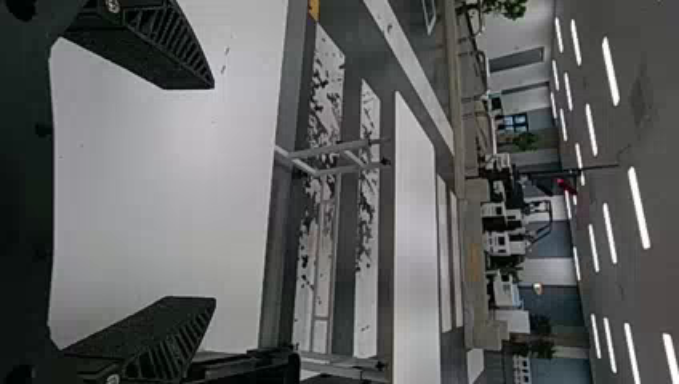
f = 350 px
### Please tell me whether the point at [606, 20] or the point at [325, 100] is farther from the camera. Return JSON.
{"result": "point at [606, 20]"}

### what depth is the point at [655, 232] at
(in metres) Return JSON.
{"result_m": 4.63}

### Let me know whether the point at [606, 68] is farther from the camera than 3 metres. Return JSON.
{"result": true}

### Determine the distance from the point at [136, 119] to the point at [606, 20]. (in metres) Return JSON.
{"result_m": 7.63}

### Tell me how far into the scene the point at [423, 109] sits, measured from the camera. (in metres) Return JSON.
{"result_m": 4.78}

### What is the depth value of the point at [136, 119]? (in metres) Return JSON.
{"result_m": 0.42}

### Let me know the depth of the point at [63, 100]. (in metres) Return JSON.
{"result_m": 0.36}

